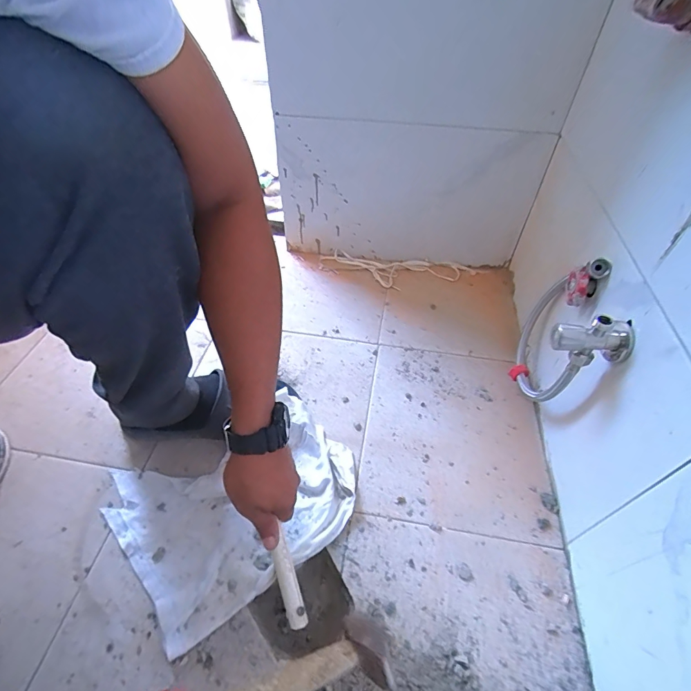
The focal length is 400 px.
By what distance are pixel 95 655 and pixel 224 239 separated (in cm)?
46.4

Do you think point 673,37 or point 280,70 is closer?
point 673,37

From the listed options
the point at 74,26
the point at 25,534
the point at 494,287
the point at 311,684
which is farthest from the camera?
the point at 494,287

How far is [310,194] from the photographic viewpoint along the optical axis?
828 millimetres

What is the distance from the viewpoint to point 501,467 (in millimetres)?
573

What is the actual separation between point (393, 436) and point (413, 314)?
0.920ft

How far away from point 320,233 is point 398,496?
587mm

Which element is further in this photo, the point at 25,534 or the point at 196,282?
the point at 25,534

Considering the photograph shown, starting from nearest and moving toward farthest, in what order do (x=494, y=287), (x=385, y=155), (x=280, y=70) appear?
(x=280, y=70) < (x=385, y=155) < (x=494, y=287)

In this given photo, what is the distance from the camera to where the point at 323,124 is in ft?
2.363

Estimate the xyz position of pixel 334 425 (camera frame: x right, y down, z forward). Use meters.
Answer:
(-0.018, 0.124, 0.616)

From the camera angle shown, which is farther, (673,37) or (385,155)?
(385,155)

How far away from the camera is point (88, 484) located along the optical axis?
0.548 m

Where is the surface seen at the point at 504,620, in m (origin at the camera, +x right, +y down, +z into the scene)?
(0.182, 0.314, 0.454)

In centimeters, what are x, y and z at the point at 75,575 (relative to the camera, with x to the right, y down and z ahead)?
(-32.3, 27.6, 47.6)

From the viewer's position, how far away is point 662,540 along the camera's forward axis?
0.347 metres

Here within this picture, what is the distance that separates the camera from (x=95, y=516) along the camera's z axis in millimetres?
518

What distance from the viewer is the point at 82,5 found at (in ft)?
0.641

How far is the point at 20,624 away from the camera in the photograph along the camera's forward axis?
0.445m

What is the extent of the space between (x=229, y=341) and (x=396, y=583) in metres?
0.348

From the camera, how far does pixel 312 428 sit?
60.1 cm

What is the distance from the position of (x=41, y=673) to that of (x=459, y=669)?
1.449 ft

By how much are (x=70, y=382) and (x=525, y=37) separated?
2.779 ft
